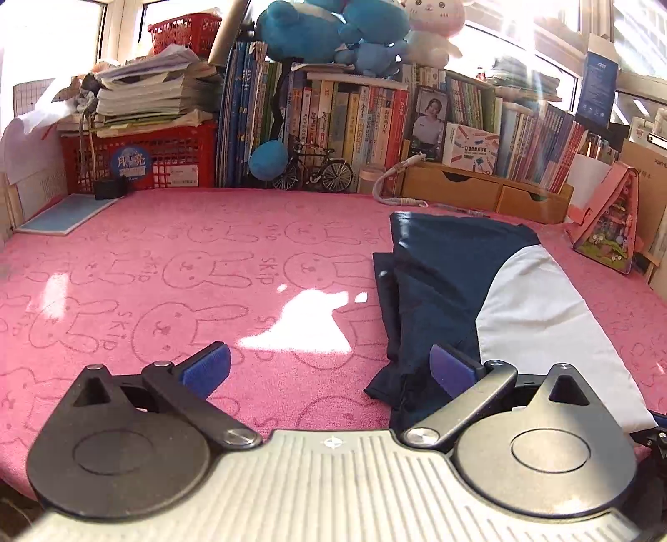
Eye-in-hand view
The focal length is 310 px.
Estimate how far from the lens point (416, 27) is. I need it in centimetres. 52.9 centimetres
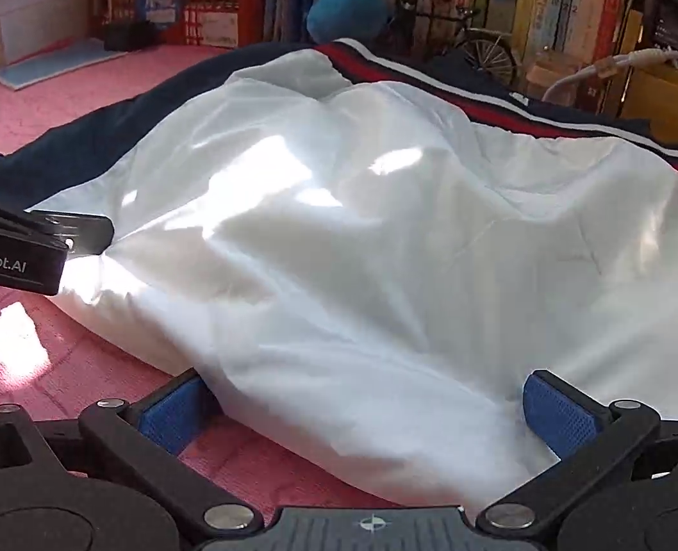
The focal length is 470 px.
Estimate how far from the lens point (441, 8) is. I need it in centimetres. 41.5 centimetres
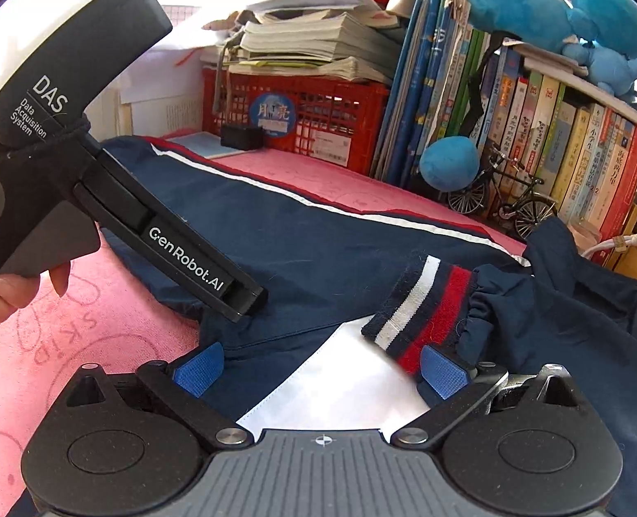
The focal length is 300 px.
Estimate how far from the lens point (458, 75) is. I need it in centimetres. 31.2 centimetres
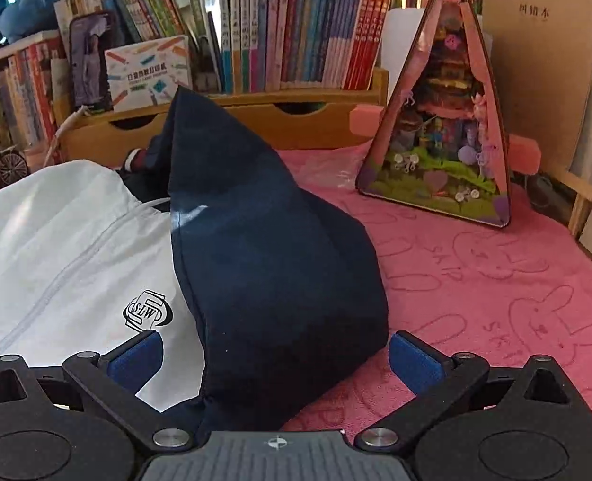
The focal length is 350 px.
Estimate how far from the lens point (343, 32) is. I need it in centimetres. 46.3 centimetres
